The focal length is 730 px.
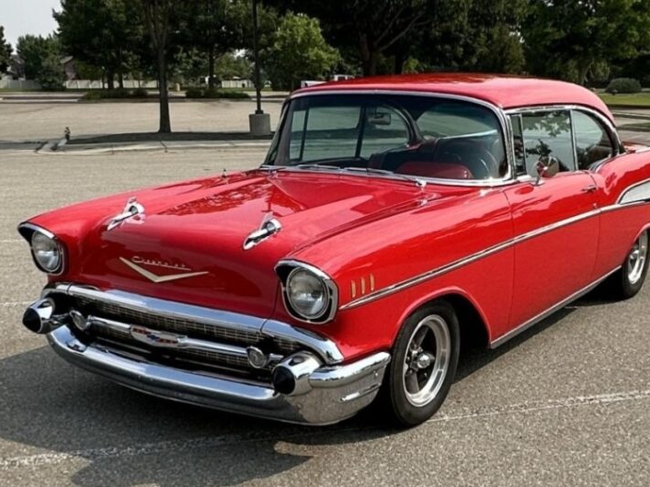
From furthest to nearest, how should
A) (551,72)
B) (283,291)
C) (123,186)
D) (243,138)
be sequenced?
1. (551,72)
2. (243,138)
3. (123,186)
4. (283,291)

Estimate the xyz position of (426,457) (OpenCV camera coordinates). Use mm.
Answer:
(440, 931, 3183)

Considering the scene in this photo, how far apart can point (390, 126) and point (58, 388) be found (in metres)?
2.33

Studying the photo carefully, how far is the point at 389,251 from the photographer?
3.10 m

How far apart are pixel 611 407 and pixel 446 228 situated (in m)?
1.29

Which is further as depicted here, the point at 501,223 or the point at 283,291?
the point at 501,223

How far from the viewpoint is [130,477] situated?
3039 mm

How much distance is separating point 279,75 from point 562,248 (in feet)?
222

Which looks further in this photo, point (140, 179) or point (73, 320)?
point (140, 179)

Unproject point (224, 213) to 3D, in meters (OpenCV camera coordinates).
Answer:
(-0.48, -0.14, 3.51)

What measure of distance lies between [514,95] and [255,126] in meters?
18.4

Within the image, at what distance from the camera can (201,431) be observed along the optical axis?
11.4 ft

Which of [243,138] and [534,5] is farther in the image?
[534,5]

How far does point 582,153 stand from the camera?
4.78m

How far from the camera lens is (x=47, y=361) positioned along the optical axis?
432 cm

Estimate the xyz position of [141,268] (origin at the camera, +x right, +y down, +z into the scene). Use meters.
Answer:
(-0.82, 0.11, 3.29)

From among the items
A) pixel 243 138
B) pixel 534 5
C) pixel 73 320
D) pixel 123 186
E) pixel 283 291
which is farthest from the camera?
pixel 534 5

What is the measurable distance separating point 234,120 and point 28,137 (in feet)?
34.1

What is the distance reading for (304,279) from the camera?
2895 mm

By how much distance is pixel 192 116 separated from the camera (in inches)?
1364

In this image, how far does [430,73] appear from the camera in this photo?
520cm

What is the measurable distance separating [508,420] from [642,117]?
31459 mm

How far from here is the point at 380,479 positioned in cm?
301
